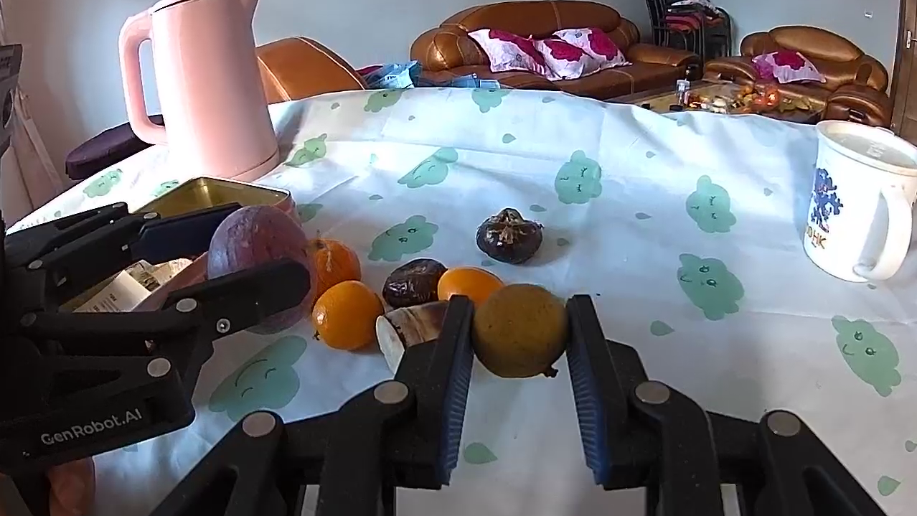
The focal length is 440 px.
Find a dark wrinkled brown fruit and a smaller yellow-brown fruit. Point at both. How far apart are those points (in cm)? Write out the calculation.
Dark wrinkled brown fruit: pixel (412, 284), depth ≈ 23.8 cm
Smaller yellow-brown fruit: pixel (520, 323), depth ≈ 10.2 cm
Difference across the image ≈ 6.2 cm
Depth difference = 23.8 - 10.2 = 13.6 cm
Straight-line distance = √(difference across the image² + depth difference²) = √(6.2² + 13.6²) = 14.9 cm
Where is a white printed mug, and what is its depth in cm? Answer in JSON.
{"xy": [867, 177], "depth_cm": 21.8}
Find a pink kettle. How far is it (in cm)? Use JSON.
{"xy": [217, 132], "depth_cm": 39.9}
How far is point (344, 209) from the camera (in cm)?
36.9
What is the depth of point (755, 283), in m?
0.260
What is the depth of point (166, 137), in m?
0.415
